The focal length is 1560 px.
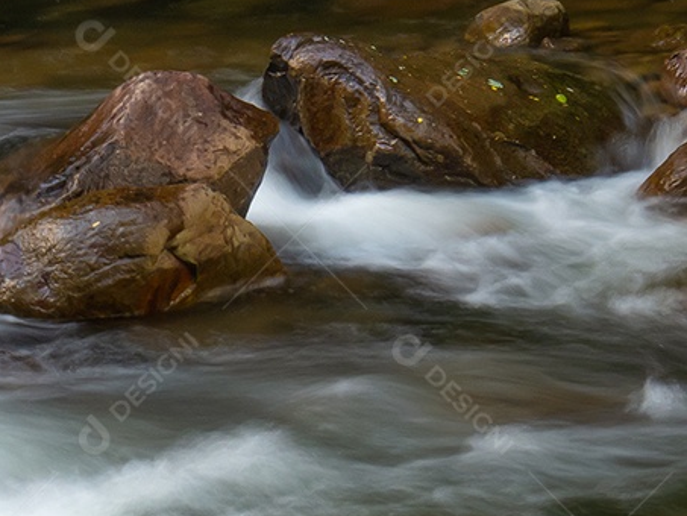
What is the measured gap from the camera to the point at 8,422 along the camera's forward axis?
4.42 m

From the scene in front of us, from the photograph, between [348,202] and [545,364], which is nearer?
[545,364]

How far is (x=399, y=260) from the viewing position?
580cm

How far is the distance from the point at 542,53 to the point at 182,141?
2.44 meters

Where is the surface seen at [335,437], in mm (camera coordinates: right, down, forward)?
(-22, 505, 4403)

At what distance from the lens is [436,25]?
8.17 metres

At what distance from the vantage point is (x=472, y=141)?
20.8 ft

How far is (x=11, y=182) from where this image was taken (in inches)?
227

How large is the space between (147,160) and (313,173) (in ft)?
3.13

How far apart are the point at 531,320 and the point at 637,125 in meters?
1.81

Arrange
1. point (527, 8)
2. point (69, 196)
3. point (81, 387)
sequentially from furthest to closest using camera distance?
1. point (527, 8)
2. point (69, 196)
3. point (81, 387)

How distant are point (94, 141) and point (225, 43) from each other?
2479 millimetres

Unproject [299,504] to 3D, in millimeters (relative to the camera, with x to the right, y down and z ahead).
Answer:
(-114, 633, 4027)

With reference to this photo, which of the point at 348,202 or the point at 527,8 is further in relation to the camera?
the point at 527,8

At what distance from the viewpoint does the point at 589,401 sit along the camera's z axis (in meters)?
4.63

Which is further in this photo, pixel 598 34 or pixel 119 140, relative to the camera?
pixel 598 34

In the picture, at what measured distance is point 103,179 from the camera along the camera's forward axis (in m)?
5.54

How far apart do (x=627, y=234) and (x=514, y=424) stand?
174 cm

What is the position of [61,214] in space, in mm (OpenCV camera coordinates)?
(-926, -142, 5105)

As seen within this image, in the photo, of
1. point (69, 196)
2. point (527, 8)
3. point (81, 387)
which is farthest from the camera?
point (527, 8)

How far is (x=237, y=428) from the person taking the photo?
4445mm

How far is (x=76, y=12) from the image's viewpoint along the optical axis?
8.81 metres

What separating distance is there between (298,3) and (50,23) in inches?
54.8
